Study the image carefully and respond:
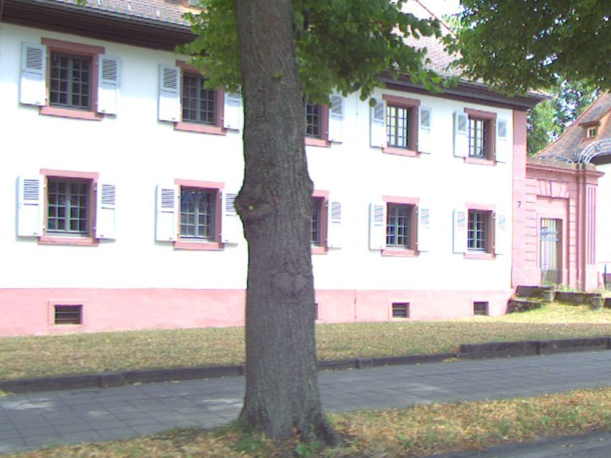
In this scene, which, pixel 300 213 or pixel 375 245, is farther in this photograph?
pixel 375 245

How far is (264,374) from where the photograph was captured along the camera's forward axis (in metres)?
5.44

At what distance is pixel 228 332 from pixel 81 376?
4.79 m

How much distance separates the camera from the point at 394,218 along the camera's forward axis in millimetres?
21820

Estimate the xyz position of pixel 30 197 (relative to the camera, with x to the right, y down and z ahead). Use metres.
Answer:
(-6.29, -0.67, 16.49)

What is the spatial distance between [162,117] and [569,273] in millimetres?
15664

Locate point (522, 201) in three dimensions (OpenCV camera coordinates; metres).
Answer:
(7.44, -0.90, 24.52)

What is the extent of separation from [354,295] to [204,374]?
12.2 meters

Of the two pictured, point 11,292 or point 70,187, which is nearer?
point 11,292

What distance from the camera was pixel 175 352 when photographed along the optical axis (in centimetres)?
978

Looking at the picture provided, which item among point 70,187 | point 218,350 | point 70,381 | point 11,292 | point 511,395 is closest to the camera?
point 511,395

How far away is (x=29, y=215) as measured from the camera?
16487 millimetres

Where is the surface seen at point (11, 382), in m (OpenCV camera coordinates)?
(-3.24, 1.63, 7.89)

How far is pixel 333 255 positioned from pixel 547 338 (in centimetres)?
914

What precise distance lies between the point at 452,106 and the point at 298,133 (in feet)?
58.8

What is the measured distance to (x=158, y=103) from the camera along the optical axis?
18.1 metres

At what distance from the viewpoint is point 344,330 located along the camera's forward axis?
43.3 ft

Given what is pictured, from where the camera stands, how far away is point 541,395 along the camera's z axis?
7472mm

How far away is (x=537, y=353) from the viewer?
11.1 meters

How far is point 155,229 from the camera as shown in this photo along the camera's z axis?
58.7 ft

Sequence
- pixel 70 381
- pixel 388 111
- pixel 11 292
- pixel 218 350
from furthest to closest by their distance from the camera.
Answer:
pixel 388 111 → pixel 11 292 → pixel 218 350 → pixel 70 381

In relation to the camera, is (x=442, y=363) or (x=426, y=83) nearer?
(x=426, y=83)

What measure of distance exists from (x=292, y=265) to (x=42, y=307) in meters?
12.5
